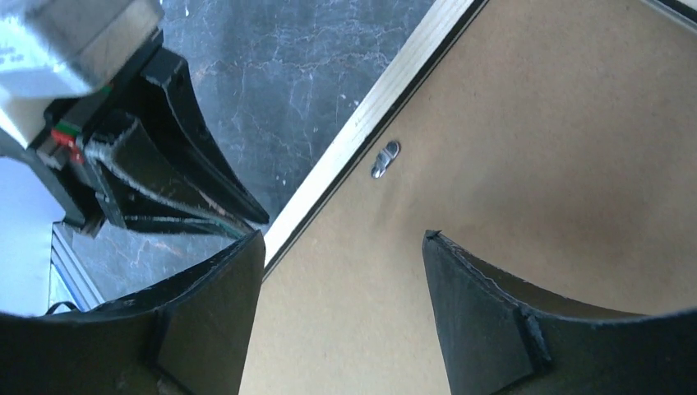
pixel x=391, y=357 distance to camera:
19 cm.
distance camera to the small metal turn clip:
18 cm.
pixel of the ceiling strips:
Ceiling strips not found.
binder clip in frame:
False.
pixel x=471, y=353 distance to camera:
9 cm.
